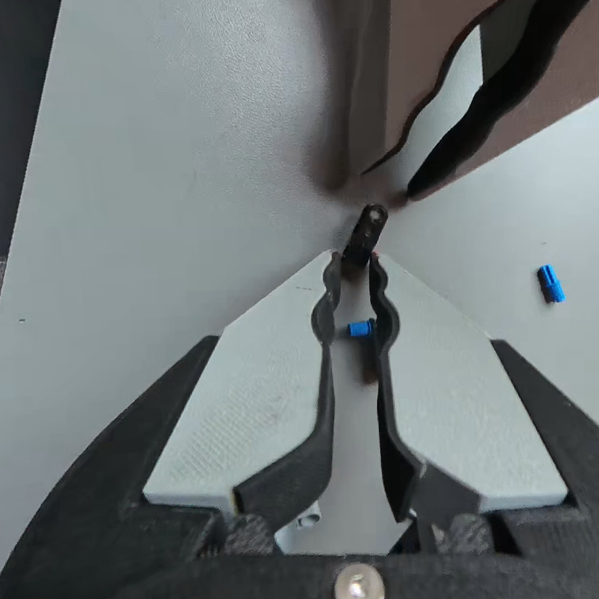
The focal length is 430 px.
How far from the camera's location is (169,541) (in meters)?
0.061

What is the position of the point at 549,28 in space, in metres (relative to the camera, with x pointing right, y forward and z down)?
(0.062, 0.095, -0.066)

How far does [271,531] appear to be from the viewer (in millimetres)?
74

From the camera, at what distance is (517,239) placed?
15.9 cm

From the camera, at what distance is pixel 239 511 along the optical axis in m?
0.065

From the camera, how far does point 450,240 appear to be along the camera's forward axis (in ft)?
0.514

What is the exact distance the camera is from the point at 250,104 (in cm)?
14.8

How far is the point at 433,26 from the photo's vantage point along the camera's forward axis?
0.093 m

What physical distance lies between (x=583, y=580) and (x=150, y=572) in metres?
0.055

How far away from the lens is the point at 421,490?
0.067 m

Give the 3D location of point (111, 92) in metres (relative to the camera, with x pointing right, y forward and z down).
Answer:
(-0.057, 0.145, -0.065)

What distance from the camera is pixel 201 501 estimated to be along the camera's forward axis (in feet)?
0.217

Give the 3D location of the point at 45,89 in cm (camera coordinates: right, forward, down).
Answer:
(-7.5, 14.3, -6.4)

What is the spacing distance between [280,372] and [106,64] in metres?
0.119

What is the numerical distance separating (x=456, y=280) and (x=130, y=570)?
0.136 meters
